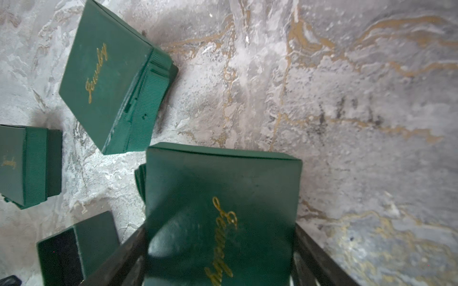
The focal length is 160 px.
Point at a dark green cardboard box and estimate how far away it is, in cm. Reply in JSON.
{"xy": [221, 197], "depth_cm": 8.4}
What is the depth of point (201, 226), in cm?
8.4
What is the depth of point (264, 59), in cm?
11.2
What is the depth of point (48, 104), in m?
0.232
